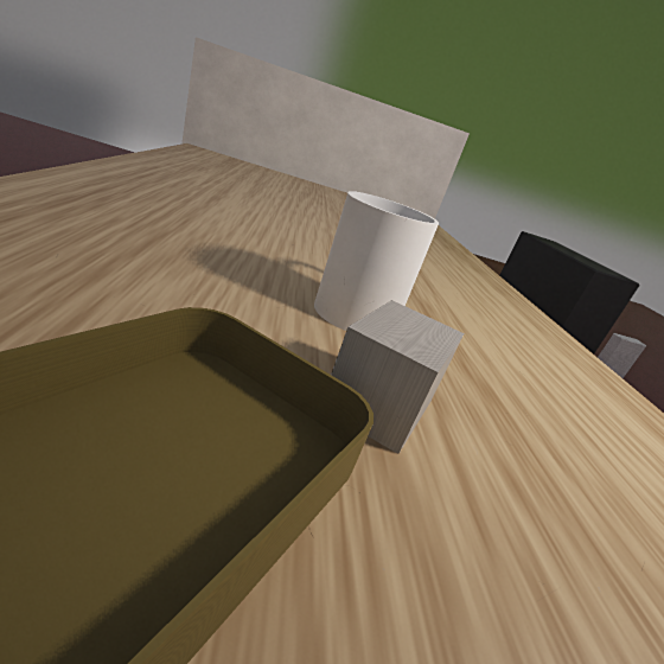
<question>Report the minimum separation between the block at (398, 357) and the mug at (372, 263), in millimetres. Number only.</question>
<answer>51</answer>
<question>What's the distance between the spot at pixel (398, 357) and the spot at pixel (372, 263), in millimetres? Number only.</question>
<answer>128</answer>
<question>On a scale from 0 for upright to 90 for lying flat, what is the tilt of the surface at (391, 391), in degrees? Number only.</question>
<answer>0</answer>
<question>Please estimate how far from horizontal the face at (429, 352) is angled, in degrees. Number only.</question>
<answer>0</answer>
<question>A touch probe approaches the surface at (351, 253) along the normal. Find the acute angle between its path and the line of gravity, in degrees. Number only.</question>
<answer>90</answer>
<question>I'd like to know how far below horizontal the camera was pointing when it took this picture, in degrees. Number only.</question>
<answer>25</answer>
